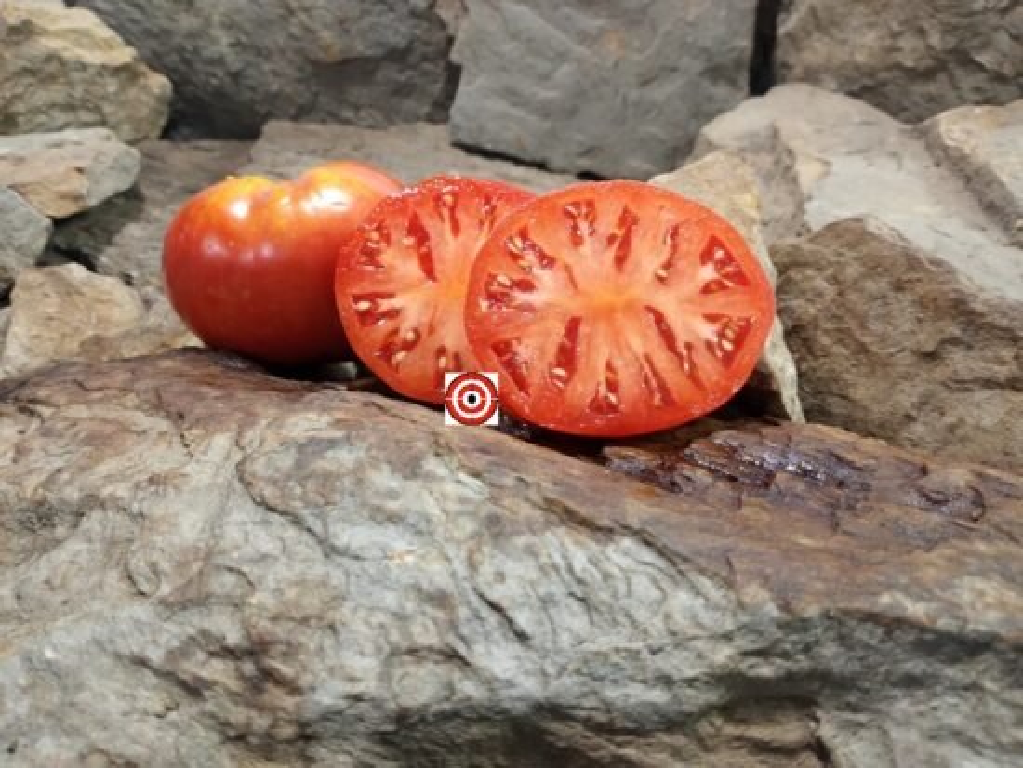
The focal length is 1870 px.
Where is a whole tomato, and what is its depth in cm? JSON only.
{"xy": [268, 261], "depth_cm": 64.8}
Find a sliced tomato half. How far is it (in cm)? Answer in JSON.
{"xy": [618, 309], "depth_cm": 60.1}
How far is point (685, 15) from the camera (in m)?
0.96
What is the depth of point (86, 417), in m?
0.61
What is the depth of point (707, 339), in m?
0.60
